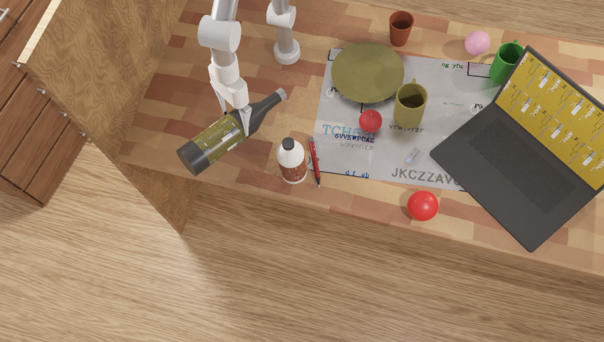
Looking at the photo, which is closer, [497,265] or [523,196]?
[523,196]

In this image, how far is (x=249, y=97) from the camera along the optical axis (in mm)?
1551

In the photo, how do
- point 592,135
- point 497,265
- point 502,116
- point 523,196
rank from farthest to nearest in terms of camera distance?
point 497,265 → point 502,116 → point 523,196 → point 592,135

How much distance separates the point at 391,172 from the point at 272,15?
51.7 centimetres

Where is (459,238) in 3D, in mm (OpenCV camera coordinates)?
(392, 167, 1345)

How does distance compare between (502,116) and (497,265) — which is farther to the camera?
(497,265)

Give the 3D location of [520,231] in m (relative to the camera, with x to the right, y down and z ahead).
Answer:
(0.535, 0.149, 1.328)

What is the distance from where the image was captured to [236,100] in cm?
114.2

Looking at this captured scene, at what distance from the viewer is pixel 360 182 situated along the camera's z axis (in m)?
1.423

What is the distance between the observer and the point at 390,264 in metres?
2.022

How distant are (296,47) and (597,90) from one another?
2.759ft

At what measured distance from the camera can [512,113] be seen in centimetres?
143.7

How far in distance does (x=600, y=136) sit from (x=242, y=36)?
1.007 metres

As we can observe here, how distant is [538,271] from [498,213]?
772mm

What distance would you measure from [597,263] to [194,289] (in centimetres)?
135.5

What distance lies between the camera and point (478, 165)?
1.405 meters

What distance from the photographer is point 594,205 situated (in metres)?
1.355

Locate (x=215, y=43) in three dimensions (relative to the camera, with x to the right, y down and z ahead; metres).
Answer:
(-0.161, -0.237, 1.008)

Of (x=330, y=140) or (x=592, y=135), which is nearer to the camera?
(x=592, y=135)

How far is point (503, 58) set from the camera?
4.964ft

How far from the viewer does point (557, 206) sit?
53.01 inches

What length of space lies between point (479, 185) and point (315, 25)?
68.1 centimetres

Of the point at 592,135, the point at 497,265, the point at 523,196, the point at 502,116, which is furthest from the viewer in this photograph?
the point at 497,265
